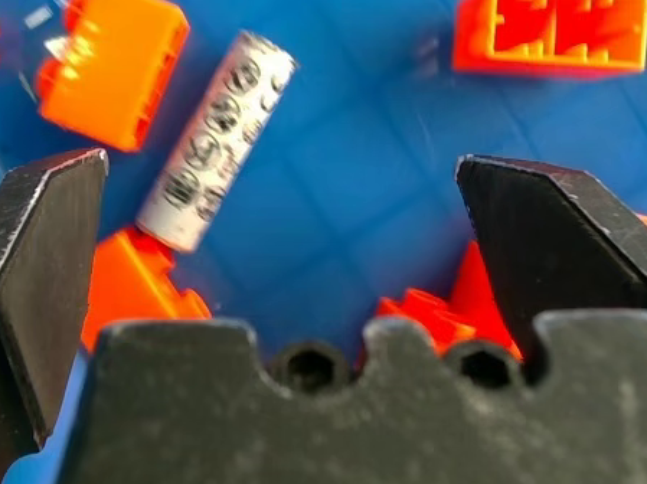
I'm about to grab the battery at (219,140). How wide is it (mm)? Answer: About 15 millimetres
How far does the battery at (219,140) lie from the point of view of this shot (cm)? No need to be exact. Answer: About 13 centimetres
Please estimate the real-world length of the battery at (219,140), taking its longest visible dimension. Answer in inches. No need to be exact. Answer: About 2 inches
